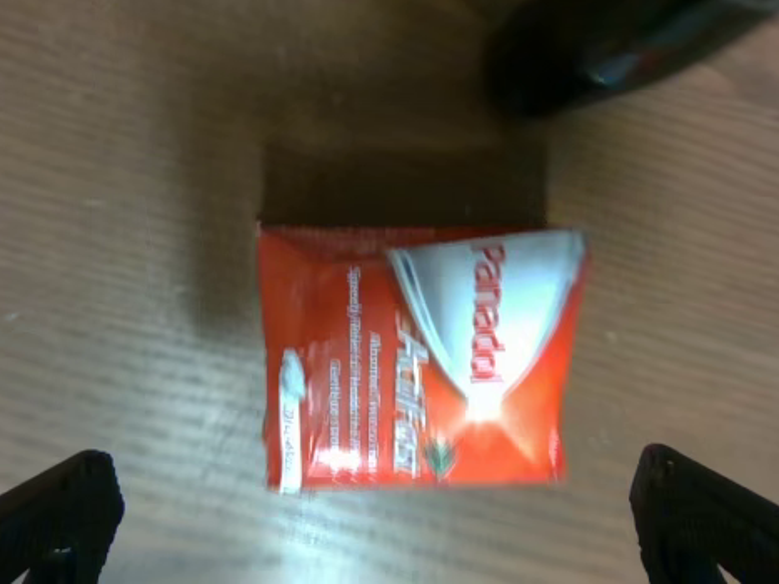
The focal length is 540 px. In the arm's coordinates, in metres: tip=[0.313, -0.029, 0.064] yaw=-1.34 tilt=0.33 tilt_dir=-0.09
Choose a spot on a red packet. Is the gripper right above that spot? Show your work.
Red packet: pixel (419, 317)
Where the gripper would land: (341, 393)
Offset right in the picture ≈ 0.019 m
Offset up in the picture ≈ 0.020 m
Picture right, in the arm's axes = (cos(yaw), sin(yaw)) = (cos(-1.34), sin(-1.34)) = (0.229, -0.973)
Picture up, in the arm's axes = (-sin(yaw), cos(yaw)) = (0.973, 0.229)
Move = offset right × picture right + offset up × picture up = 0.019 × (0.229, -0.973) + 0.020 × (0.973, 0.229) = (0.024, -0.014) m
Goal = tip + move = (0.313, -0.029) + (0.024, -0.014) = (0.337, -0.043) m
Length of the move = √(0.024² + (-0.014)²) = 0.028 m
Lined up (within 0.02 m)? 0.028 ≥ 0.02, so no
